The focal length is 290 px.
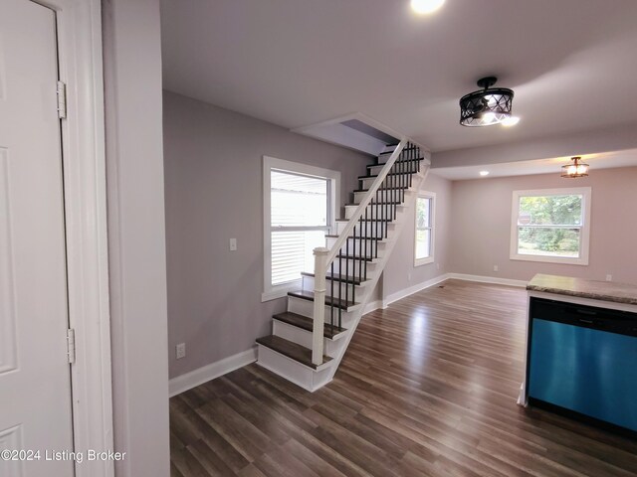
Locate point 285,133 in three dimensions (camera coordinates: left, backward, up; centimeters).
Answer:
(37, -326, 116)

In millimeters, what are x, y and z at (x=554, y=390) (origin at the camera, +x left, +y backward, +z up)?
(-1767, -2197, -1134)

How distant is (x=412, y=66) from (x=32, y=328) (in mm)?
2353

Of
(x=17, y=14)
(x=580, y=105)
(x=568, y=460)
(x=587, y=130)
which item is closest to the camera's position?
(x=17, y=14)

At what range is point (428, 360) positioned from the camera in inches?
121

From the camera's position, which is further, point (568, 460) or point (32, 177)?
point (568, 460)

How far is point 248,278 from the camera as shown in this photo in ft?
9.78

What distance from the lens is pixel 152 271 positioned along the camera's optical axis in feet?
3.40

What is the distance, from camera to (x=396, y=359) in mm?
3090

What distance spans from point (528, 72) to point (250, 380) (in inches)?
129

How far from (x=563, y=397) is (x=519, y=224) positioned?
493 centimetres

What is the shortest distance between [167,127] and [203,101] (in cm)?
43

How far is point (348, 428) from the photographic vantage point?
206 cm

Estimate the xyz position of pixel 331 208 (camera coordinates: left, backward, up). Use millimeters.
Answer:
(-182, -3979, 411)

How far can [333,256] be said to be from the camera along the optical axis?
105 inches

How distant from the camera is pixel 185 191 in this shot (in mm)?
2473

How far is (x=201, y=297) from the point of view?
2.62 meters

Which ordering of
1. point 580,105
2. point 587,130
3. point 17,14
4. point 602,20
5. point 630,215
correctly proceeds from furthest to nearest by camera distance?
point 630,215
point 587,130
point 580,105
point 602,20
point 17,14

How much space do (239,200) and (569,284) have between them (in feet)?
9.38

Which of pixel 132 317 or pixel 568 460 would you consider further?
pixel 568 460

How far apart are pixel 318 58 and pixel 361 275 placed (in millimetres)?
2240

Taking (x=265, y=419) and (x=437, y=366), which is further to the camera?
(x=437, y=366)

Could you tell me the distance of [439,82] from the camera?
2213mm
